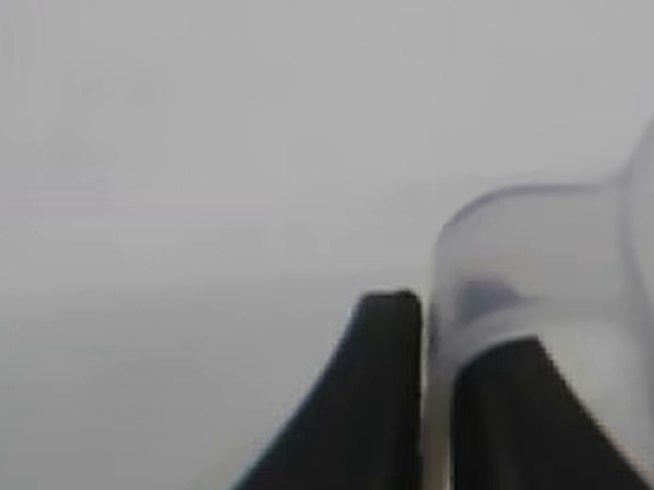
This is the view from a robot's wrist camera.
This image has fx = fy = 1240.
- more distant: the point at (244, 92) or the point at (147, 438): the point at (244, 92)
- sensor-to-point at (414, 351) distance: 107mm
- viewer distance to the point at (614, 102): 242mm
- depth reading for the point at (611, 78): 247mm
